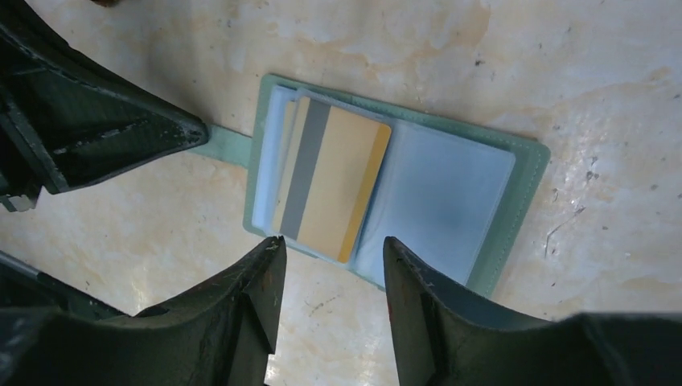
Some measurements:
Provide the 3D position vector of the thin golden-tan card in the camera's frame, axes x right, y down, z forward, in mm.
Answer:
[-1, -31, 195]
